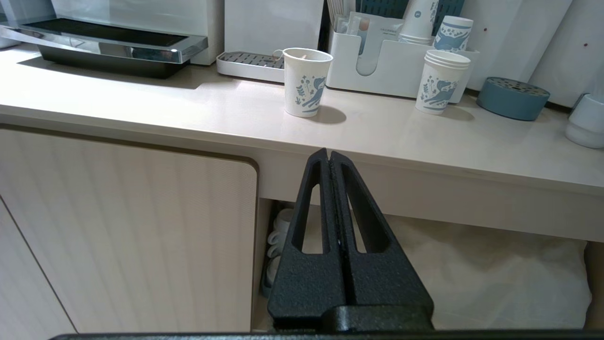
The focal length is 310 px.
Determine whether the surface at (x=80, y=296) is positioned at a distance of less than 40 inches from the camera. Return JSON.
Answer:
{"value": true}
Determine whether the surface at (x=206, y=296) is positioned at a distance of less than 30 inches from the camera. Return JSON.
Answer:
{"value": true}
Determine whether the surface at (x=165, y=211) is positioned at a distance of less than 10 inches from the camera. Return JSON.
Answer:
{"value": false}
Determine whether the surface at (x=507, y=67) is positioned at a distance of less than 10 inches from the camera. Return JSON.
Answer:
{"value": false}
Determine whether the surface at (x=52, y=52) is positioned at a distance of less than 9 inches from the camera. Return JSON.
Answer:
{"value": false}
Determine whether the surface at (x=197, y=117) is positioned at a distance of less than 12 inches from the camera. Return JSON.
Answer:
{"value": false}
